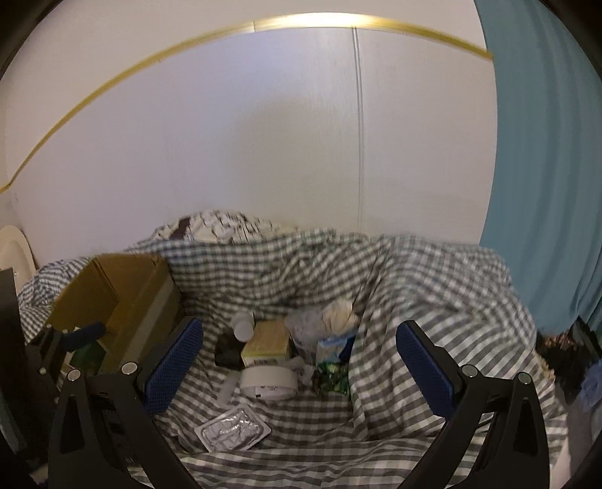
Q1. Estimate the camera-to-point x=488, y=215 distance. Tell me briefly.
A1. The camera is 16.4 in from point x=488, y=215.

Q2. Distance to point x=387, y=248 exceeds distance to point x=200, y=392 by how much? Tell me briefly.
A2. 3.7 in behind.

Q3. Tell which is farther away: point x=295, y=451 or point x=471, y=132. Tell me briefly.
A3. Point x=471, y=132, it's more distant.

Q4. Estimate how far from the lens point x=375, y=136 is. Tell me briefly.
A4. Its depth is about 14.7 in.

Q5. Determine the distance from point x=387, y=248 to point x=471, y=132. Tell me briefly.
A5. Roughly 12.5 in.

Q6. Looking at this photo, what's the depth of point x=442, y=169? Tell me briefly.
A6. 15.2 in from the camera.

